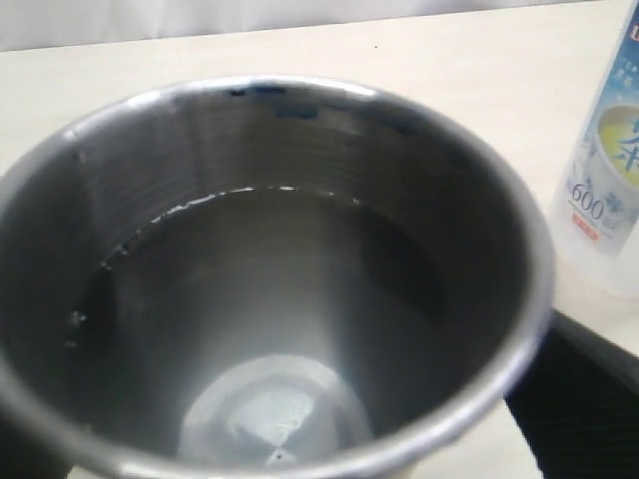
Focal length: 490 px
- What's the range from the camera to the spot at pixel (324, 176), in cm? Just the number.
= 12.2
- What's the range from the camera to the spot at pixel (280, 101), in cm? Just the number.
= 10.9
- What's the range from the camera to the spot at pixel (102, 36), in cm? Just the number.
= 41.6
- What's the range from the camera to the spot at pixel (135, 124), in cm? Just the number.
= 10.0
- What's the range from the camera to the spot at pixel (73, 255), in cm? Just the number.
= 9.5
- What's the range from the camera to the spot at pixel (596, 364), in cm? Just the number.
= 7.4
